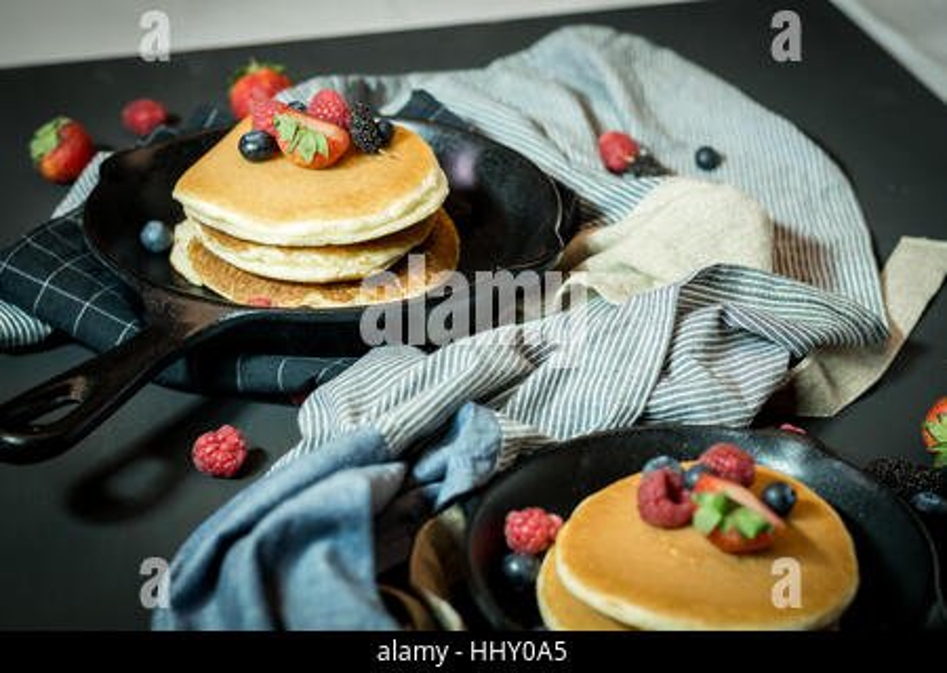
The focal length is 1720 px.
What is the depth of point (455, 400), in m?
0.707
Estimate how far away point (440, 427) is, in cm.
70.9
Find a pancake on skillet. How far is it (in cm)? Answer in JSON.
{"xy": [693, 570], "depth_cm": 59.6}
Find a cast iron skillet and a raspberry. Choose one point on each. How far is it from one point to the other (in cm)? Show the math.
Cast iron skillet: pixel (779, 451), depth ~ 66.4 cm
Raspberry: pixel (731, 463), depth ~ 61.6 cm
Offset in the image plane ~ 2.6 cm
Depth offset = 66.4 - 61.6 = 4.8 cm
Straight-line distance = sqrt(offset in the image plane**2 + depth offset**2) = sqrt(2.6**2 + 4.8**2) = 5.5 cm
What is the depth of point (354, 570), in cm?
62.0
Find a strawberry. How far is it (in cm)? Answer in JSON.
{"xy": [733, 516], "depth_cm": 59.4}
